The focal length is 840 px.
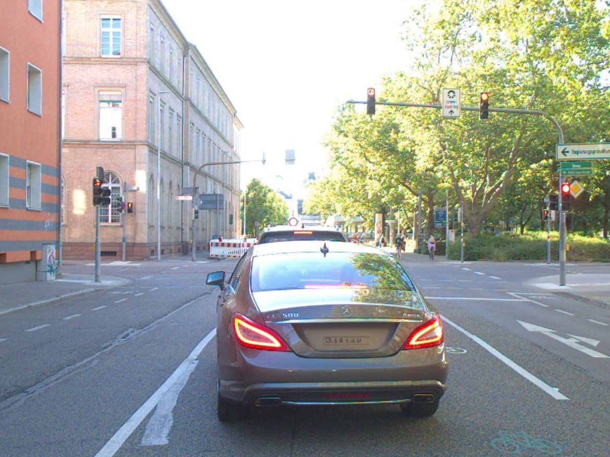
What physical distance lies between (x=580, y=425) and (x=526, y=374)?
2.50 meters

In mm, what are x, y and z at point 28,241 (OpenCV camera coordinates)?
(-8090, 360, 24982)

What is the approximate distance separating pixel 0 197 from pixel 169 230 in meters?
28.5

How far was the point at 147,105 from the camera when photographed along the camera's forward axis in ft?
147

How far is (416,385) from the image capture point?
6120 mm

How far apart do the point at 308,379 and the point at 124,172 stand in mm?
40337

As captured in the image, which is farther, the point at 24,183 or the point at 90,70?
the point at 90,70

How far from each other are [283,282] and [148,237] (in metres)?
39.5

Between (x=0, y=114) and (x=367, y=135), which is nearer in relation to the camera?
(x=0, y=114)

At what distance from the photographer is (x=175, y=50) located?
53.6m

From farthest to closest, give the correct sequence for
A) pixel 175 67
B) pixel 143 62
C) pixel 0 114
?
pixel 175 67 > pixel 143 62 > pixel 0 114

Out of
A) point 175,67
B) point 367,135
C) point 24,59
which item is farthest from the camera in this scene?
point 367,135

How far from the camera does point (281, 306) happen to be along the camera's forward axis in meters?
6.19

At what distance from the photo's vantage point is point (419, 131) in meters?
56.0

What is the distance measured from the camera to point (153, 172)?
154 ft

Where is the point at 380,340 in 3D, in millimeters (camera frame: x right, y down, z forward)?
(557, 784, 6167)

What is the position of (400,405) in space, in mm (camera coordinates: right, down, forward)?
(830, 1465, 7300)

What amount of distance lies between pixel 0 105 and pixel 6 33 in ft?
6.45

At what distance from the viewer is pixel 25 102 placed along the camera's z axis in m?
24.7

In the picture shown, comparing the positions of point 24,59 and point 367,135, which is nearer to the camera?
point 24,59

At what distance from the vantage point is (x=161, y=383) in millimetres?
8876

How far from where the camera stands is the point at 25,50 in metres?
24.6

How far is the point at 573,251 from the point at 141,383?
140 feet
